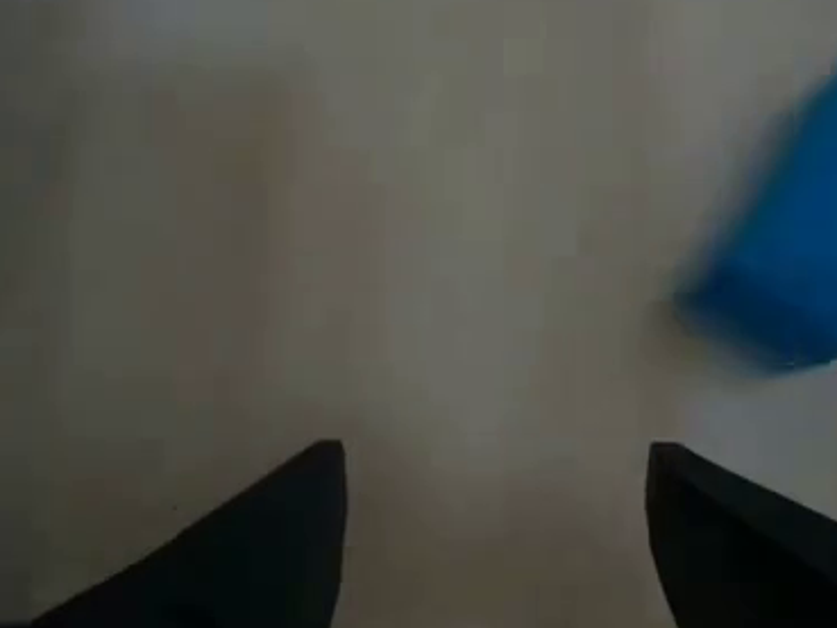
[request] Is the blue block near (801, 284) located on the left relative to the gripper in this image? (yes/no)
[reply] No
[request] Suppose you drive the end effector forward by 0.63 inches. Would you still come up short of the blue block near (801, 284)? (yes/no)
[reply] Yes
